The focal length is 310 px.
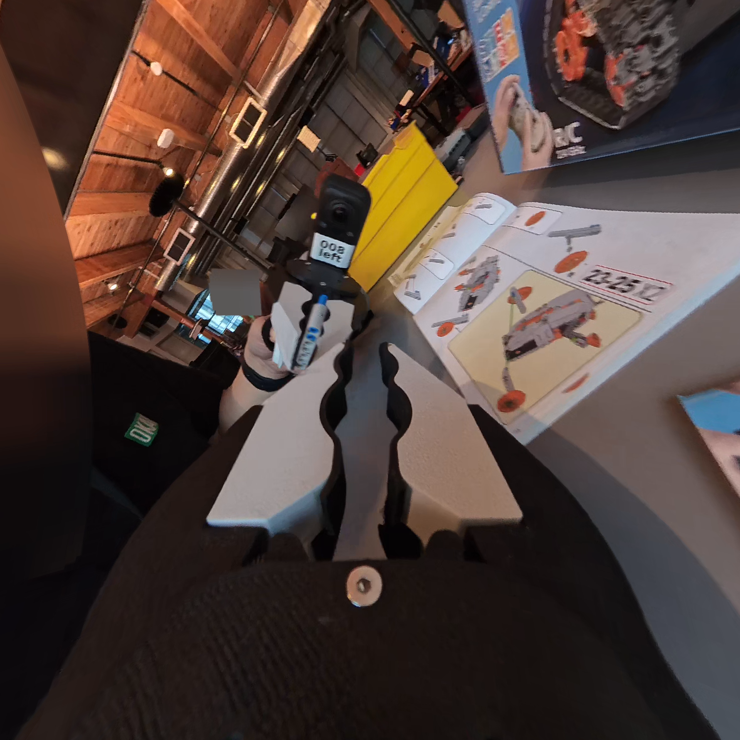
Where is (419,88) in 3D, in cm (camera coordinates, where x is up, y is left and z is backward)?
(379.9, -67.4, -419.5)

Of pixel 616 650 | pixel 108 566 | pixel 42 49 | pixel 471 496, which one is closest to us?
pixel 616 650

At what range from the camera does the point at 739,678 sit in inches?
2.62

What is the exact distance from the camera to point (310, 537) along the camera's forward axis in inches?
2.92

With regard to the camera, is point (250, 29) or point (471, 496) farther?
point (250, 29)

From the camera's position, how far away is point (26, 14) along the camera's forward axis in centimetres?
192.3

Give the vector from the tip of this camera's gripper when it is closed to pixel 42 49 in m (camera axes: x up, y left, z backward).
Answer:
(2.058, 2.116, -1.853)

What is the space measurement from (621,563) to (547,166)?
0.781 ft

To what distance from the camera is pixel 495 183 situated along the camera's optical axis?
0.34 metres

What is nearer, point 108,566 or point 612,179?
point 612,179

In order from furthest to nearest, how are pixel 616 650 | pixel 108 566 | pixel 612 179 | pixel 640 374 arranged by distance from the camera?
pixel 108 566
pixel 612 179
pixel 640 374
pixel 616 650

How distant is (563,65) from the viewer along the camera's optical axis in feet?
0.55

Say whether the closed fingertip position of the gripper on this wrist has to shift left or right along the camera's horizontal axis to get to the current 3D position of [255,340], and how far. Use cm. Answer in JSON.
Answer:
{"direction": "left", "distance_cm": 12.5}

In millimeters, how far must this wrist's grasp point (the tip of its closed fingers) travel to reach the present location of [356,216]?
174

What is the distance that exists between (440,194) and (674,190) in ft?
1.12

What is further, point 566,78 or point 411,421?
point 566,78

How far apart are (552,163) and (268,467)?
0.846 feet

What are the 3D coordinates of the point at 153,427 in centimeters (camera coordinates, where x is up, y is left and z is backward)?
(-6.0, 22.7, -32.5)

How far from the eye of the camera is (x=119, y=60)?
2.08 meters

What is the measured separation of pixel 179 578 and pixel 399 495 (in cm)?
4.5

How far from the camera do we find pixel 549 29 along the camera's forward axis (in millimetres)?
165

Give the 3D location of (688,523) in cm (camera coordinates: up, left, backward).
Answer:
(-4.2, -8.7, -8.5)

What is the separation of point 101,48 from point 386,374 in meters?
3.36

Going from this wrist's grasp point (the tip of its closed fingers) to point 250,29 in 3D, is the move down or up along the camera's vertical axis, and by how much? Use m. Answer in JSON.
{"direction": "up", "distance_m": 5.203}

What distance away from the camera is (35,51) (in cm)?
200.5

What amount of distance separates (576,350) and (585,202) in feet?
0.41

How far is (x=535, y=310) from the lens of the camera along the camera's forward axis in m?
0.18
